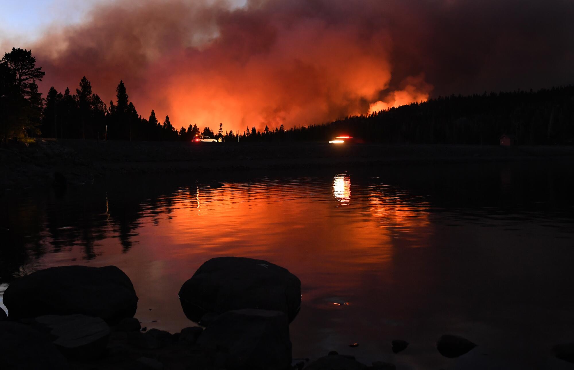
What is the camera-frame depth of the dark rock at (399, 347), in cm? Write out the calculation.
Opposite edges: (391, 344), (409, 344)
True size parallel to the image plane ≈ 32.0 cm
Size in pixels = 409 - 391 = 18 px
Focal length ≈ 500 px
Distance = focal length × true size / size in pixels = 500 × 32.0 / 18 = 888.9 cm
